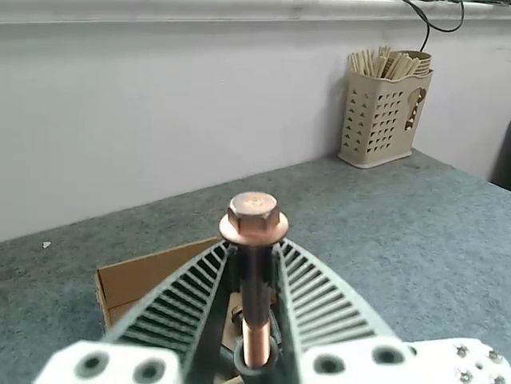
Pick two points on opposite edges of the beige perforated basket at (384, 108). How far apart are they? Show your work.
Physical size: about 12.9 cm
Opposite edges: (345, 112), (418, 122)
Size in pixels = sqrt((418 - 345)^2 + (122 - 112)^2) = 74 px
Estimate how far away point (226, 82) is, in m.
0.476
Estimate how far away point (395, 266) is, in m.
0.414
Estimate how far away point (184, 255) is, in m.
0.347
